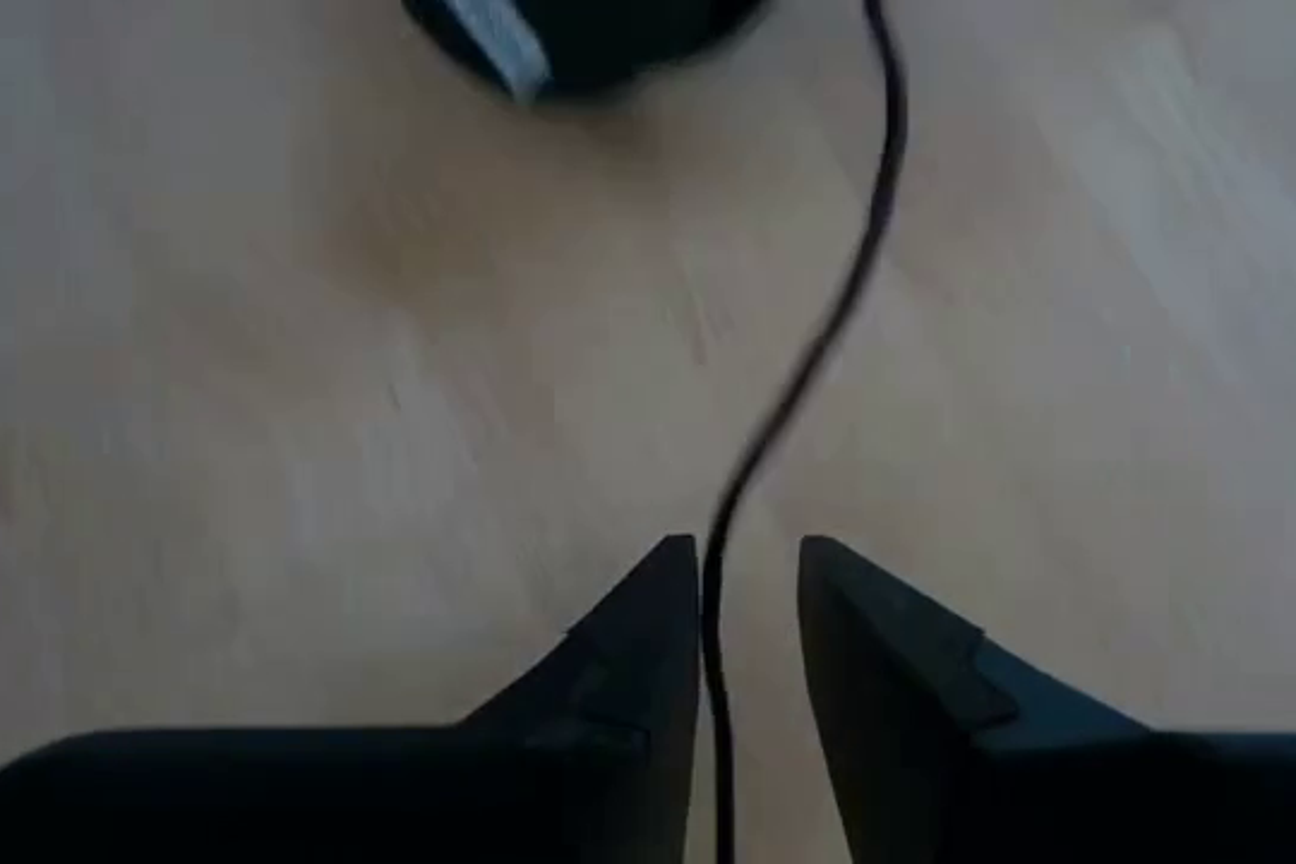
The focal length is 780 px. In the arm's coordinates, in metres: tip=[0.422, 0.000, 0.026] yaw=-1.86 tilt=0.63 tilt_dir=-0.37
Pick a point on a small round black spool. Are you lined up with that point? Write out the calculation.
Small round black spool: pixel (603, 39)
Spot straight below the gripper: (728, 582)
Gap right in the image ≈ -0.023 m
Gap up in the image ≈ 0.094 m
Image right, in the arm's axes = (cos(yaw), sin(yaw)) = (cos(-1.86), sin(-1.86)) = (-0.285, -0.958)
Image up, in the arm's axes = (-sin(yaw), cos(yaw)) = (0.958, -0.285)
Move = gap right × image right + gap up × image up = -0.023 × (-0.285, -0.958) + 0.094 × (0.958, -0.285) = (0.097, -0.005) m
Target = tip + move = (0.422, 0.000) + (0.097, -0.005) = (0.519, -0.005) m
Distance to move = √(0.097² + (-0.005)²) = 0.097 m
Lined up (within 0.02 m)? 0.097 ≥ 0.02, so no
